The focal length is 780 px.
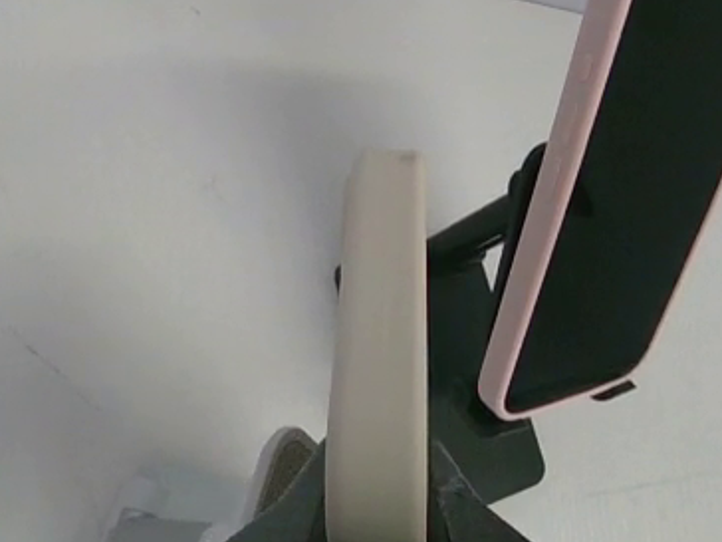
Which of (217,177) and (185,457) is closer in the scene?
(185,457)

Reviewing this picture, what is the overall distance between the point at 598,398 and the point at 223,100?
18.9 cm

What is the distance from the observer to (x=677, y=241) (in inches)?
9.80

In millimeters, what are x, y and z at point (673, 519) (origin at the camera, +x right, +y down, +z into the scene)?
(155, 122, 368)

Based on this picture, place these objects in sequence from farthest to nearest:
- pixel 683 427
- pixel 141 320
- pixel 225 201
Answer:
pixel 683 427, pixel 225 201, pixel 141 320

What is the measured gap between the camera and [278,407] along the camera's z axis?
0.30 meters

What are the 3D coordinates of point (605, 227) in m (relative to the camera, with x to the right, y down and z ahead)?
(0.071, -0.012, 0.226)

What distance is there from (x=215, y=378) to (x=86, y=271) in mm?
59

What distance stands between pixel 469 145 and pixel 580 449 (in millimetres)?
153

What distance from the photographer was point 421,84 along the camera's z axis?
378 millimetres

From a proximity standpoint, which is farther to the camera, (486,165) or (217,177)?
(486,165)

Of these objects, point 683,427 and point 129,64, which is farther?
point 683,427

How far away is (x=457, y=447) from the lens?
316 millimetres

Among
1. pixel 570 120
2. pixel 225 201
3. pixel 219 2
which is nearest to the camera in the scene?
pixel 570 120

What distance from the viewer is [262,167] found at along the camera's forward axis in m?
0.33

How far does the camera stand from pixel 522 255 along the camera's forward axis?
0.22 metres

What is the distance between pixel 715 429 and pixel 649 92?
25.9cm

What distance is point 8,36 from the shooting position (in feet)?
0.97

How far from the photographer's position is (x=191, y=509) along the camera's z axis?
0.870 ft

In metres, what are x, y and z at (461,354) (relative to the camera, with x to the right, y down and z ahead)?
(0.043, 0.036, 0.331)

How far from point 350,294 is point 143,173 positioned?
0.697 ft

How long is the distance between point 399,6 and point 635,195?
0.655 feet

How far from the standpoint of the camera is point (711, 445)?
394mm
